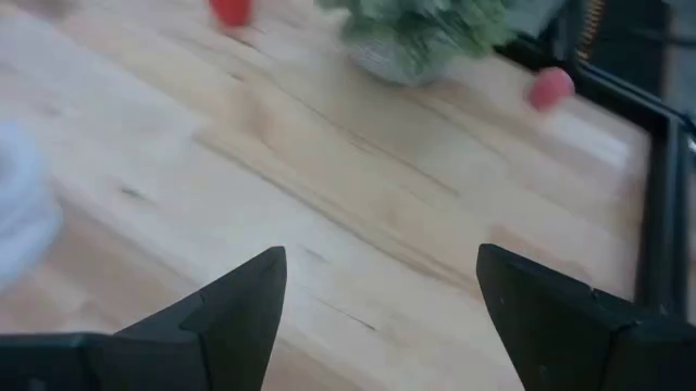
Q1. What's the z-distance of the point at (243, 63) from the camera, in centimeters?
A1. It's about 28.5 centimeters away.

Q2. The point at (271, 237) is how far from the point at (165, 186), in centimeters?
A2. ~7.6 centimeters

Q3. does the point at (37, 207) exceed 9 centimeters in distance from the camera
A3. yes

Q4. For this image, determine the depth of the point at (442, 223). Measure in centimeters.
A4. The point at (442, 223) sits about 24.6 centimeters away.

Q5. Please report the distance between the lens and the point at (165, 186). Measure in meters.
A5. Estimated at 0.226 meters.

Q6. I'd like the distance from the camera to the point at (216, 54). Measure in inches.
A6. I'd say 11.3 inches.

